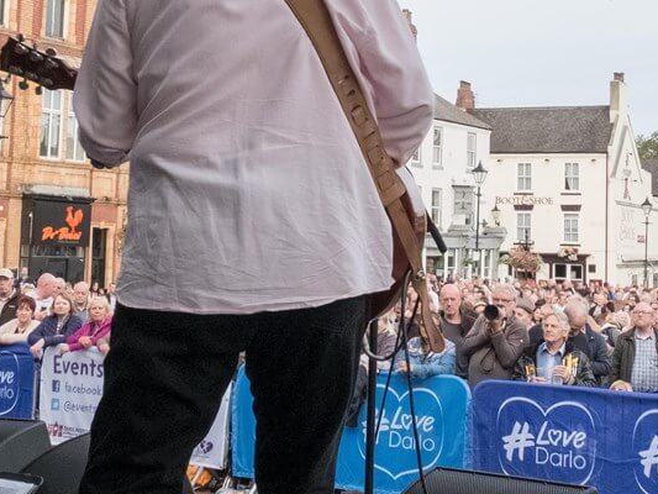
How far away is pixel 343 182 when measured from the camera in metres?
2.22

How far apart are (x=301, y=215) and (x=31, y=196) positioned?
3014 cm

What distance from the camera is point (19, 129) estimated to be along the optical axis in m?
31.6

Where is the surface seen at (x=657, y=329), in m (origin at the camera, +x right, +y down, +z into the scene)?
(2.85, 0.71, 11.49)

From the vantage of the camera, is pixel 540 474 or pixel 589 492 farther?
pixel 540 474

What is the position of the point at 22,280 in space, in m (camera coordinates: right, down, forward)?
(-5.29, 0.59, 23.35)

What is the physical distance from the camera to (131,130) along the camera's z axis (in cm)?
232

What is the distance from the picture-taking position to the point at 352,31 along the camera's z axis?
226cm

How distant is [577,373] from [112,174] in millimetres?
24759

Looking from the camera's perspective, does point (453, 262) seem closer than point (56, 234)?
No

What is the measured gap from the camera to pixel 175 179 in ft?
7.03

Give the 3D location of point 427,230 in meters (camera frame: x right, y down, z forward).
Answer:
(0.19, -0.03, 2.57)

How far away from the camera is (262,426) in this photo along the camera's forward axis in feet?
7.96

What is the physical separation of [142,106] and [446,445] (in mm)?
6588

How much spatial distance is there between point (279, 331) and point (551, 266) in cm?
6548

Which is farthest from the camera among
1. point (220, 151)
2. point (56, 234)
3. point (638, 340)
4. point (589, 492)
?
point (56, 234)

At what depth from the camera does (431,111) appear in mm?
2378

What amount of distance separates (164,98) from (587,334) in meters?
8.73

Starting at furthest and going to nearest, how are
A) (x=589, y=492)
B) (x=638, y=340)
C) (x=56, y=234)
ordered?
1. (x=56, y=234)
2. (x=638, y=340)
3. (x=589, y=492)

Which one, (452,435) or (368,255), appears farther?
(452,435)

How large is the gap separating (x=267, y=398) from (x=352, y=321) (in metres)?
0.21

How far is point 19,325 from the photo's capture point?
11905mm

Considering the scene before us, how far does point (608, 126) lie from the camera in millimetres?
66469
